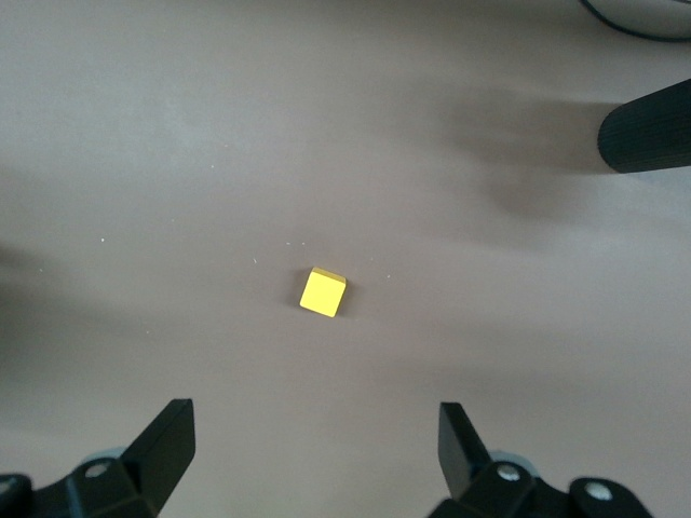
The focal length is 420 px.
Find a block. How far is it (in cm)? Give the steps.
Location: (324, 291)
Edge pixels: (316, 312), (330, 272)
Size in pixels = √((330 - 316)² + (312 - 272)²) = 42 px
Real size ≈ 5.6 cm
Depth = focal length · real size / size in pixels = 420 · 5.6 / 42 = 56.0 cm
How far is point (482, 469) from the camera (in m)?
0.111
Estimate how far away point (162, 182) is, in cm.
58.5
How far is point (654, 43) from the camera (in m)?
0.563
